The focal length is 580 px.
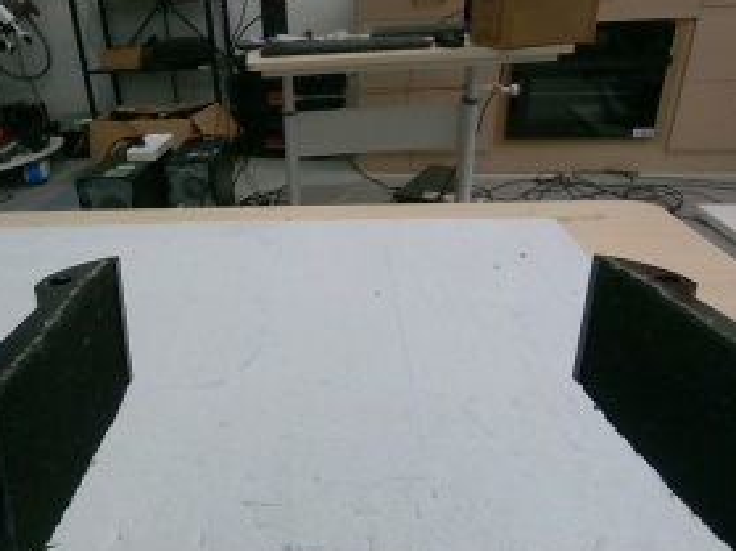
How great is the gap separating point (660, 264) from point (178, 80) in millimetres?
3244

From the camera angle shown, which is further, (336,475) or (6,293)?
(6,293)

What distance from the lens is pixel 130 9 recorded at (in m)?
3.101

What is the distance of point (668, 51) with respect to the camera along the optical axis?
2.566 m

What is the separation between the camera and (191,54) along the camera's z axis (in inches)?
117.13

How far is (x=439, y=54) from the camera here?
1425 mm

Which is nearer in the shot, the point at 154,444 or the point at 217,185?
the point at 154,444

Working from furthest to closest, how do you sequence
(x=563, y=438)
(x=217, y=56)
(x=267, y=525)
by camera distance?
(x=217, y=56) > (x=563, y=438) > (x=267, y=525)

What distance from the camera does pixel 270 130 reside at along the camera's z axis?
289.8cm

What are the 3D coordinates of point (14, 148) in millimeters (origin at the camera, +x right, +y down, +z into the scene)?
(-1765, -635, 2645)

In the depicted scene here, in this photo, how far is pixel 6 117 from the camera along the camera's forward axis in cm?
282.7

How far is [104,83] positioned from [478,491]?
11.755ft

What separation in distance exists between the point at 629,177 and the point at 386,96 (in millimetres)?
1174

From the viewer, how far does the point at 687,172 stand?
9.033 ft

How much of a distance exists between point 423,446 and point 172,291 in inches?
7.36

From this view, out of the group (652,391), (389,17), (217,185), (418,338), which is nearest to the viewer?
(652,391)

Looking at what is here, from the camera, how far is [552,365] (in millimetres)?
278

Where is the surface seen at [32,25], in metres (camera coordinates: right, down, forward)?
(-1.821, -1.370, 2.877)

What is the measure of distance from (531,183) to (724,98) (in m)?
0.825

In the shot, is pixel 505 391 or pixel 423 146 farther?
pixel 423 146

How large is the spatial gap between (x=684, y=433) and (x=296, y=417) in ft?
0.578

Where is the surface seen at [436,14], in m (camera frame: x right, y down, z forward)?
(0.280, -1.096, 2.436)

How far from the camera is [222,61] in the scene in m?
3.090
